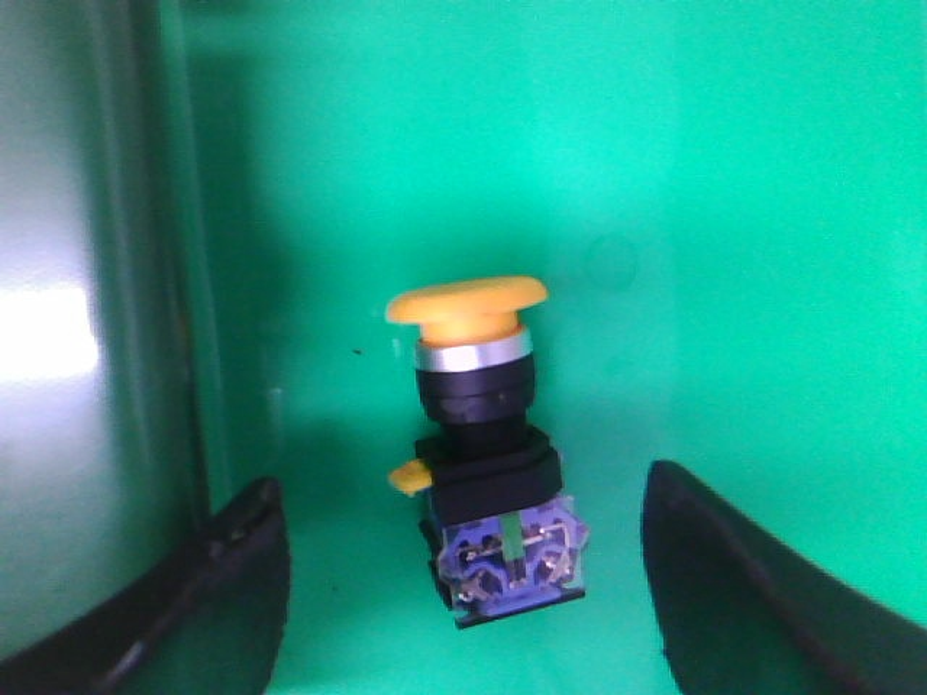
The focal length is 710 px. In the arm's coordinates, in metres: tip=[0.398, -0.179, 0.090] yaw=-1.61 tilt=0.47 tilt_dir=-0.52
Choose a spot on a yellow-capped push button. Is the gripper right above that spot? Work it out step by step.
Yellow-capped push button: pixel (471, 312)
Where the gripper would land: (451, 506)
Offset right in the image ~ 0.006 m
Offset up in the image ~ 0.036 m
Image right, in the arm's axes = (cos(yaw), sin(yaw)) = (cos(-1.61), sin(-1.61)) = (-0.039, -0.999)
Image up, in the arm's axes = (-sin(yaw), cos(yaw)) = (0.999, -0.039)
Move = offset right * image right + offset up * image up = 0.006 * (-0.039, -0.999) + 0.036 * (0.999, -0.039) = (0.036, -0.007) m
New position = tip + move = (0.398, -0.179) + (0.036, -0.007) = (0.434, -0.186) m
Length of the move = sqrt(0.036**2 + (-0.007)**2) = 0.037 m
Lined up (within 0.02 m)? 0.037 >= 0.02, so no
